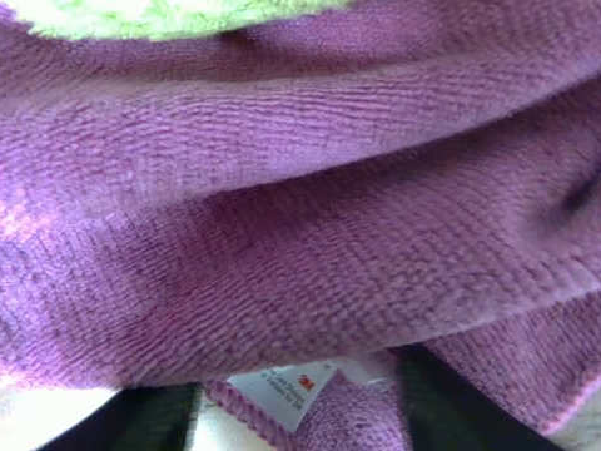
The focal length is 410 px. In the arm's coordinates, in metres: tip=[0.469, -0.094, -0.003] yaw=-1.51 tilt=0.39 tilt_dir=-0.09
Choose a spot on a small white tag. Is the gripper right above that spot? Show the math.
Small white tag: at (281, 388)
Spot straight below the gripper: (291, 364)
Error right in the picture ≈ -0.002 m
Error up in the picture ≈ -0.006 m
Picture right, in the arm's axes = (cos(yaw), sin(yaw)) = (cos(-1.51), sin(-1.51)) = (0.061, -0.998)
Picture up, in the arm's axes = (-sin(yaw), cos(yaw)) = (0.998, 0.061)
Move = error right · picture right + error up · picture up = -0.002 · (0.061, -0.998) + (-0.006) · (0.998, 0.061) = (-0.006, 0.002) m
New position = tip + move = (0.469, -0.094) + (-0.006, 0.002) = (0.463, -0.092) m
Length of the move = √((-0.006)² + 0.002²) = 0.006 m
Lined up (within 0.02 m)? 0.006 < 0.02, so yes
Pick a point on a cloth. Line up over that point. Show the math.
Cloth: at (390, 173)
Spot straight below the gripper: (291, 364)
Error right in the picture ≈ 0.019 m
Error up in the picture ≈ 0.045 m
Picture right, in the arm's axes = (cos(yaw), sin(yaw)) = (cos(-1.51), sin(-1.51)) = (0.061, -0.998)
Picture up, in the arm's axes = (-sin(yaw), cos(yaw)) = (0.998, 0.061)
Move = error right · picture right + error up · picture up = 0.019 · (0.061, -0.998) + 0.045 · (0.998, 0.061) = (0.046, -0.016) m
New position = tip + move = (0.469, -0.094) + (0.046, -0.016) = (0.515, -0.110) m
Length of the move = √(0.046² + (-0.016)²) = 0.049 m
Lined up already (within 0.02 m)? 0.049 ≥ 0.02, so no
